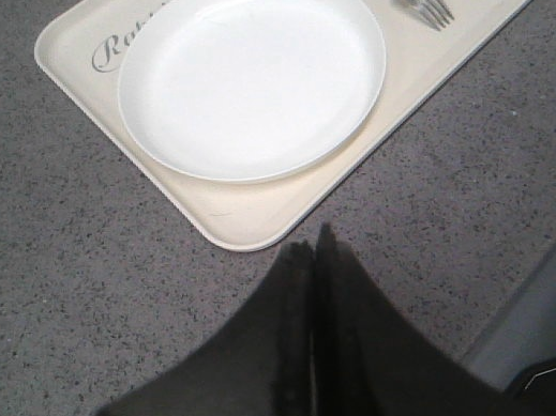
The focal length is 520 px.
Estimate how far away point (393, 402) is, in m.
0.061
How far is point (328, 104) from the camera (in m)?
0.353
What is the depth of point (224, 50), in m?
0.390
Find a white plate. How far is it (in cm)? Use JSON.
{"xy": [255, 72], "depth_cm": 37.5}
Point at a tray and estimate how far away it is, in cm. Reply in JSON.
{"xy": [81, 47], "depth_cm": 41.3}
